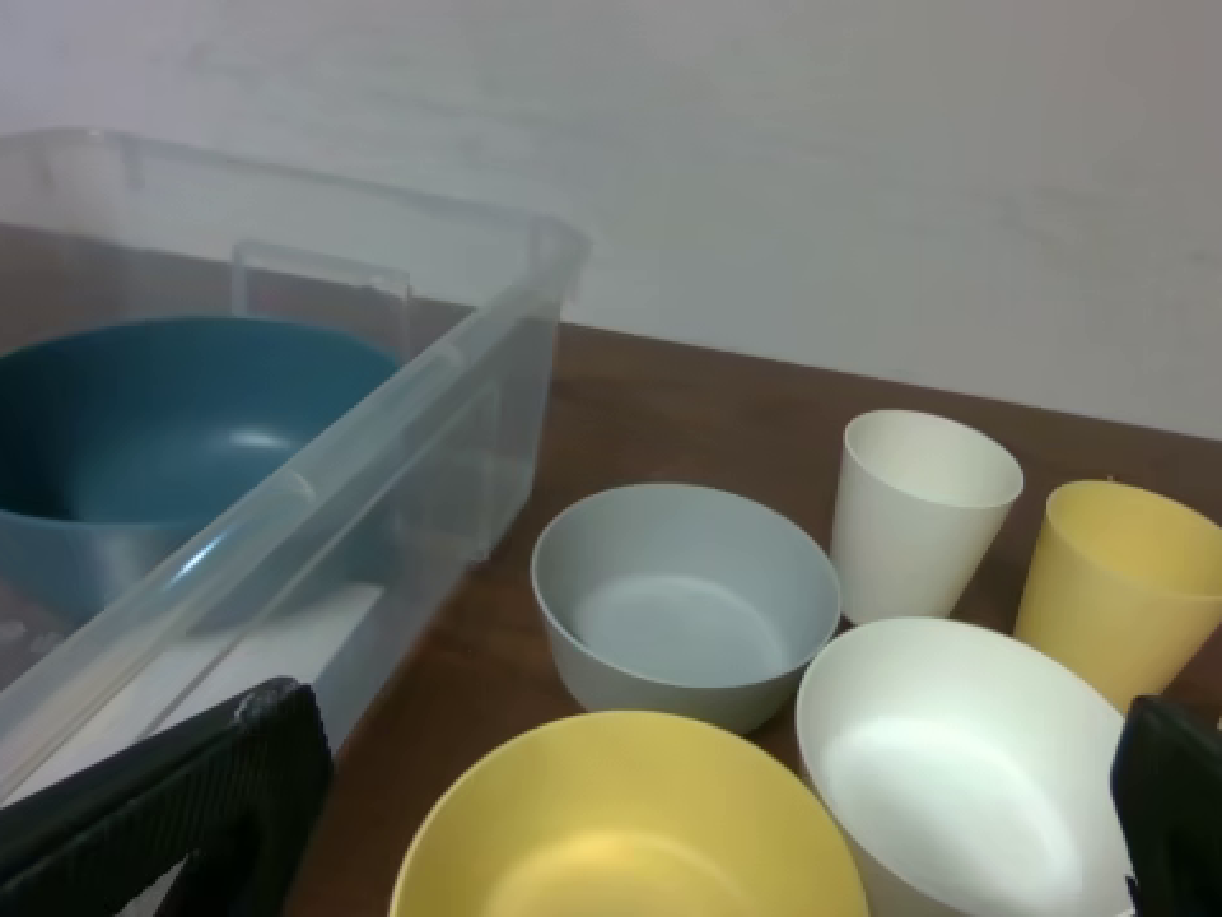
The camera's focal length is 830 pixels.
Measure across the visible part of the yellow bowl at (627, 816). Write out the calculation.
Real size ≈ 10.8 cm
Edge pixels: (431, 813), (826, 813)
Size in the image = 826 − 431 = 395 px
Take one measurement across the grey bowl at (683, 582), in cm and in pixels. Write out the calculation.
Real size ≈ 11.8 cm
Edge pixels: (534, 581), (833, 627)
Size in the image = √((833 − 534)² + (627 − 581)²) = 303 px
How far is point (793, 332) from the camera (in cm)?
60.9
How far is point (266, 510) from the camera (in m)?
0.178
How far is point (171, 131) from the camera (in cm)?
58.0
